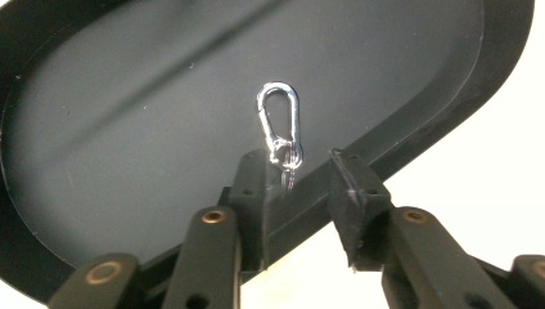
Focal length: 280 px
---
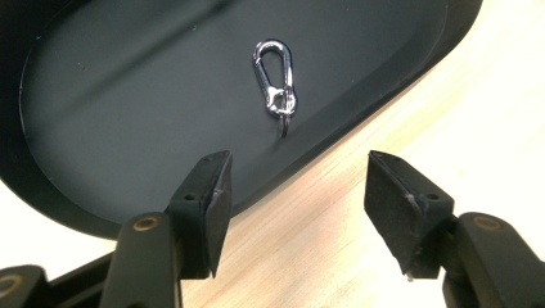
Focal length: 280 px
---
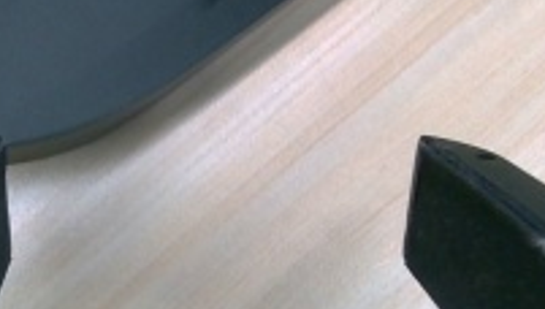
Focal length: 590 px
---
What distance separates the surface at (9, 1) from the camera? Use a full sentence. From the lens, the surface at (9, 1) is about 14.2 cm away.
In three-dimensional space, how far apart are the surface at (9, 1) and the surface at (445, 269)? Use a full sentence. The distance from the surface at (9, 1) to the surface at (445, 269) is 11.9 cm.
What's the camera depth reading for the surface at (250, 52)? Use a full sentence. Along the camera's viewing axis, the surface at (250, 52) is 16.3 cm out.
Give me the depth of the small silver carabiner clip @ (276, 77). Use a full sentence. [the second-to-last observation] The small silver carabiner clip @ (276, 77) appears at a camera distance of 17.4 cm.
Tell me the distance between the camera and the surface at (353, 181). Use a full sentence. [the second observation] The depth at the surface at (353, 181) is 17.5 cm.
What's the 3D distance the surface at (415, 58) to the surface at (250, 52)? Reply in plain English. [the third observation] Straight-line distance, the surface at (415, 58) to the surface at (250, 52): 4.9 cm.
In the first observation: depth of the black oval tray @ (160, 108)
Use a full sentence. The black oval tray @ (160, 108) sits 14.8 cm from the camera.
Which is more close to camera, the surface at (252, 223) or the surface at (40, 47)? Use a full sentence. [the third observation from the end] Measured from the camera, the closer of the surface at (252, 223) and the surface at (40, 47) is the surface at (252, 223).
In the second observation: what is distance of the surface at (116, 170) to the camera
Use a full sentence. The surface at (116, 170) lies at roughly 15.4 cm from the camera.
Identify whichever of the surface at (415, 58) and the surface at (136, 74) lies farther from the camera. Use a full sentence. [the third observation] Comparing the surface at (136, 74) and the surface at (415, 58), the more distant object is the surface at (415, 58).
